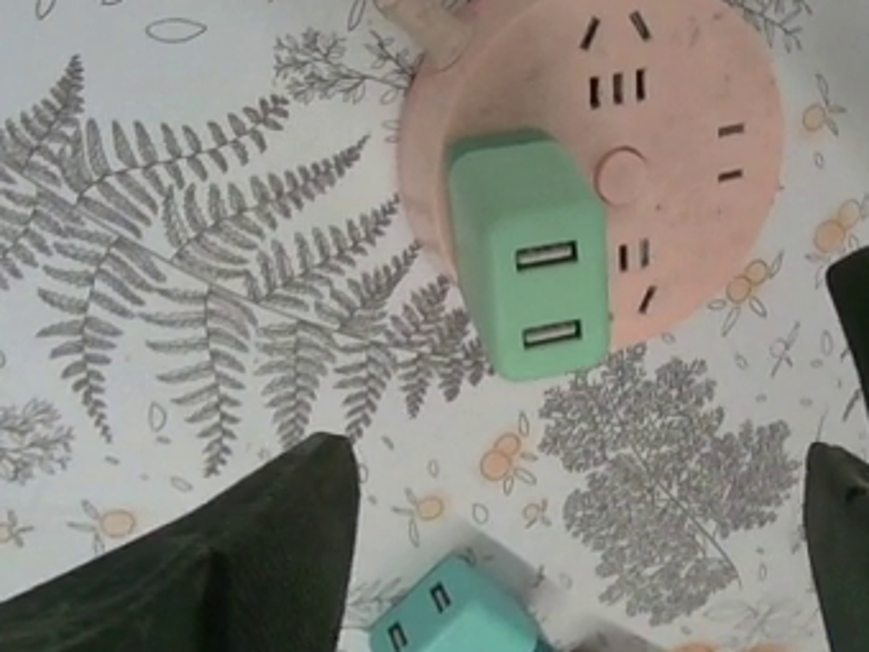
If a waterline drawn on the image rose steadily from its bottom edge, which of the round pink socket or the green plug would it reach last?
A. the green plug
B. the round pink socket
B. the round pink socket
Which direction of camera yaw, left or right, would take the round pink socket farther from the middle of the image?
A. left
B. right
A. left
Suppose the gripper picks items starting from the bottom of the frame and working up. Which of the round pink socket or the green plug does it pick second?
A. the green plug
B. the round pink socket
B. the round pink socket
